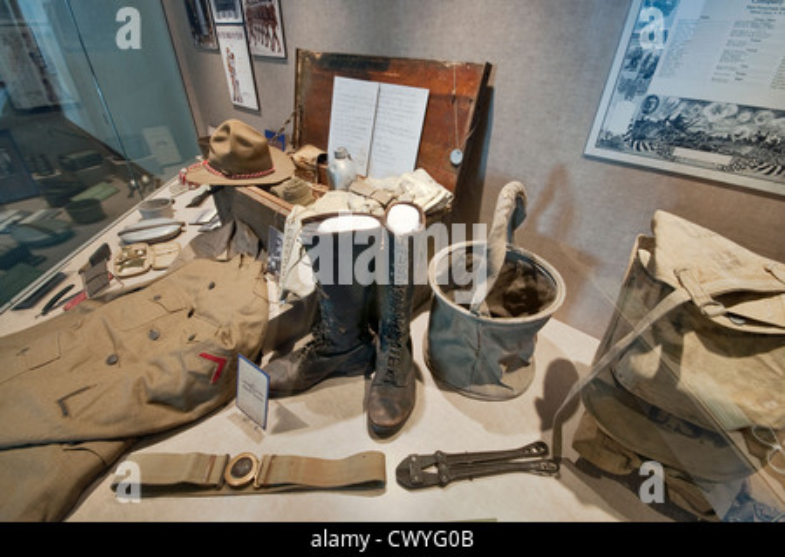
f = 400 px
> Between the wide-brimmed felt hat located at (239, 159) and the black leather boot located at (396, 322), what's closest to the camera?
the black leather boot
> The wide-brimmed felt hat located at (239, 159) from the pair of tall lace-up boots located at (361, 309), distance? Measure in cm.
57 cm
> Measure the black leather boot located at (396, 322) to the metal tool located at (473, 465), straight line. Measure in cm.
28 cm
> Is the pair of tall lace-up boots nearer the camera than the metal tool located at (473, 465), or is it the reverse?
the metal tool
